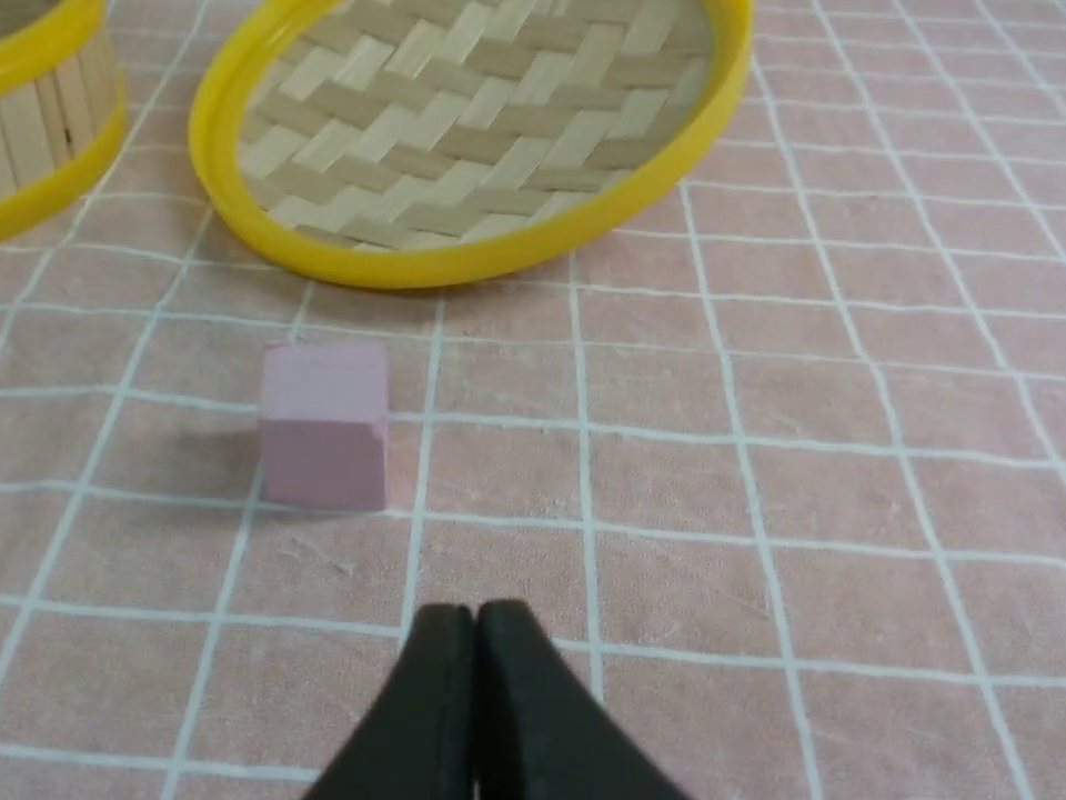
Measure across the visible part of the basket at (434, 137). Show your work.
Actual span ≈ 20.6 cm
Opposite edges: (191, 144), (710, 144)
Span in the image = 710 − 191 = 519 px
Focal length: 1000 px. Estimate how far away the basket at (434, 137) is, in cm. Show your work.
Depth = focal length × actual span / span in the image = 1000 × 20.6 / 519 = 39.7 cm
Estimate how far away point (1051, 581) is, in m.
0.280
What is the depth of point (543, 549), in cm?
28.6
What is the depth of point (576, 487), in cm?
30.4
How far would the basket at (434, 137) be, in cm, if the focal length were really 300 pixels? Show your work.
Depth = focal length × actual span / span in the image = 300 × 20.6 / 519 = 11.9 cm
